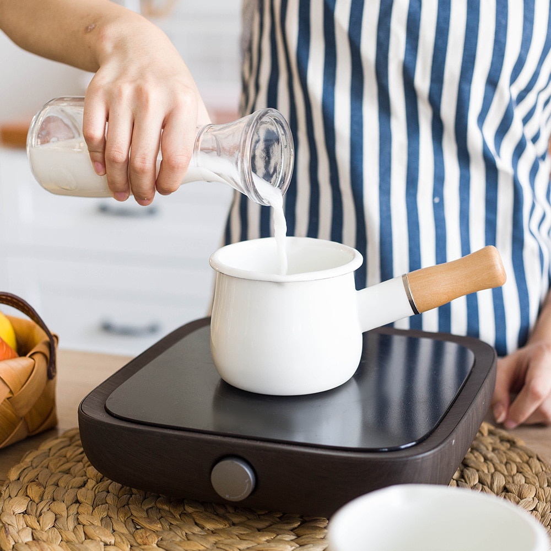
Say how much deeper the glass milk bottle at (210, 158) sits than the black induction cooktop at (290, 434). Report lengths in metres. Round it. 0.12 m
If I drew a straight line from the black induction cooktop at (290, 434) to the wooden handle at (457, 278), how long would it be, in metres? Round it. 0.18 m
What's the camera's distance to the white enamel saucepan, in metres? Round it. 0.76 m
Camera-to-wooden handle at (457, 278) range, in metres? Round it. 0.80 m
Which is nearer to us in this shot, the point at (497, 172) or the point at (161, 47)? The point at (161, 47)
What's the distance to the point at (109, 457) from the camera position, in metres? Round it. 0.73 m
